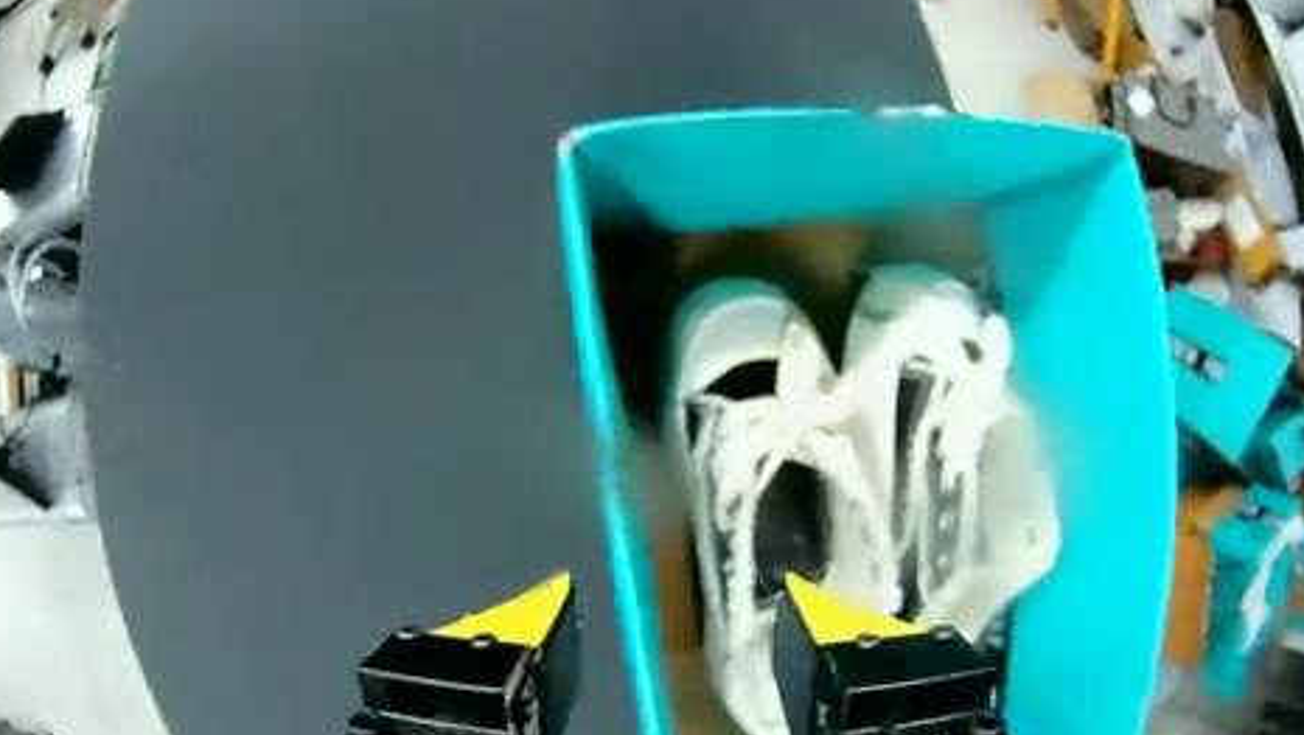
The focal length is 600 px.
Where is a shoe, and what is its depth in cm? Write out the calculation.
Location: (783, 506)
Opposite edges: (694, 523), (873, 492)
Apparent size = √((873 − 694)² + (523 − 492)²) = 182 px
Actual size ≈ 8.7 cm
Depth = focal length × actual size / apparent size = 600 × 8.7 / 182 = 28.7 cm
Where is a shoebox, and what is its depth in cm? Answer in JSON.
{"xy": [1064, 621], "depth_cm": 30.1}
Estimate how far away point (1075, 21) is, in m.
1.31
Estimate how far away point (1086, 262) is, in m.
0.28
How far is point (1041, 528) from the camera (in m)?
0.27
